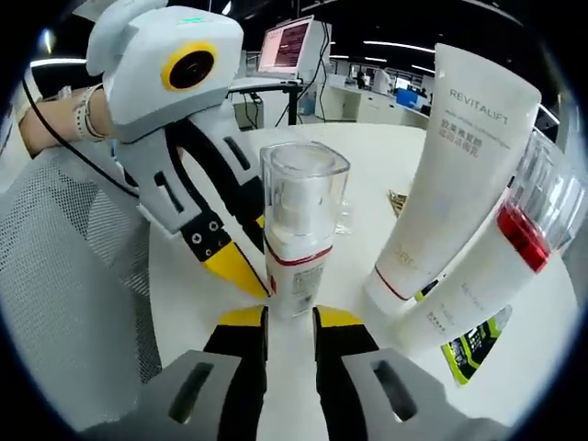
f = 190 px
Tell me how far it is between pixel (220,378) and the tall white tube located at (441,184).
0.123 meters

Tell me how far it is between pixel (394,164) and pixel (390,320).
0.334 meters

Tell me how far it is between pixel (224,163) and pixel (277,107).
1.993 meters

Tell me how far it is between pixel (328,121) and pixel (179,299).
3.729 meters

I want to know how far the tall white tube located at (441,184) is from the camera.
0.074 meters

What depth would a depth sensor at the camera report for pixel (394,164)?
0.360 meters

